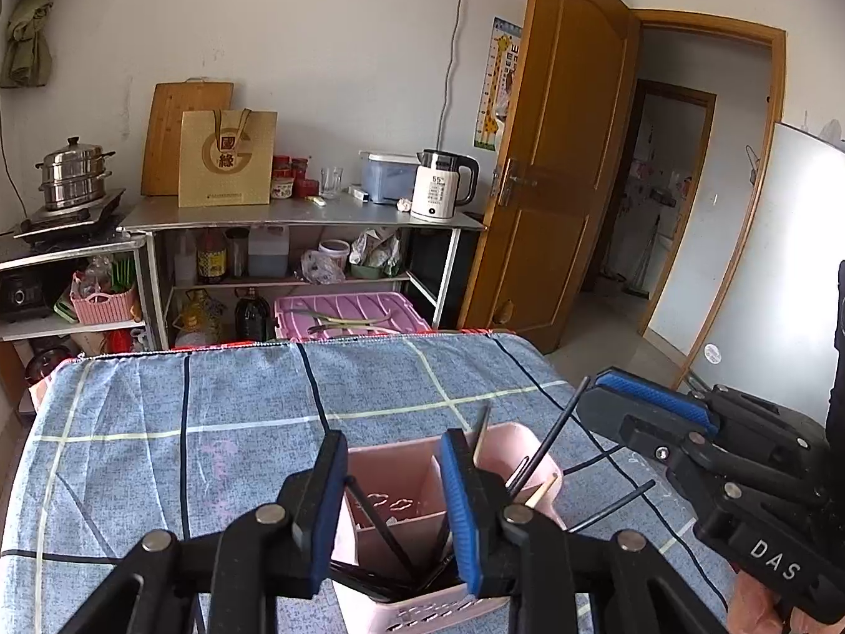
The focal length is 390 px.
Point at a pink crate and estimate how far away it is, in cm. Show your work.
Position in the image: (346, 305)
Opposite edges: (276, 320), (414, 309)
Apparent size = sqrt((414 - 276)^2 + (320 - 309)^2) = 138 px
Physical size ≈ 53.5 cm
Depth = focal length * physical size / apparent size = 390 * 53.5 / 138 = 151.2 cm
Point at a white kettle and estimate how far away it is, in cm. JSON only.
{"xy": [436, 184], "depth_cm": 116.0}
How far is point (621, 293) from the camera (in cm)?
330.7
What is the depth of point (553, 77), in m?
1.071
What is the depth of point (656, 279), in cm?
328.3
